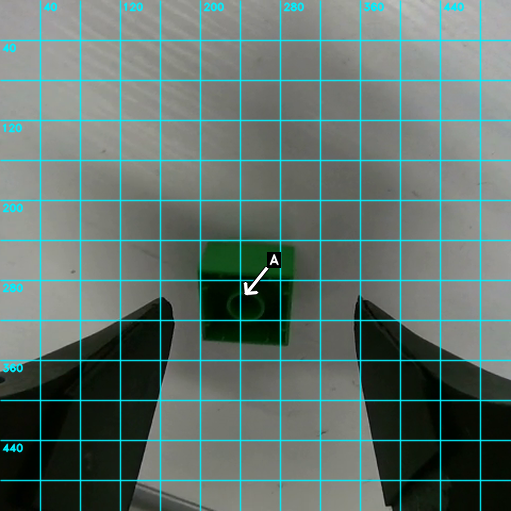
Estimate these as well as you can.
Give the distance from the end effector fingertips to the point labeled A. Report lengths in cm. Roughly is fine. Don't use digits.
one centimetre
